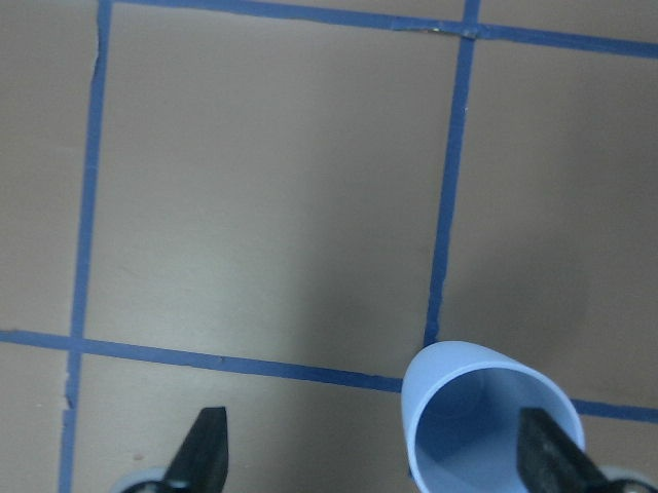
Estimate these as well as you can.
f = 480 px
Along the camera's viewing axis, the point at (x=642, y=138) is 12.1 in out.
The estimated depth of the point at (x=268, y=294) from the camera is 12.6 in.
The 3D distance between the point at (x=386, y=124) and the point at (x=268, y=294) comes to 5.4 in.
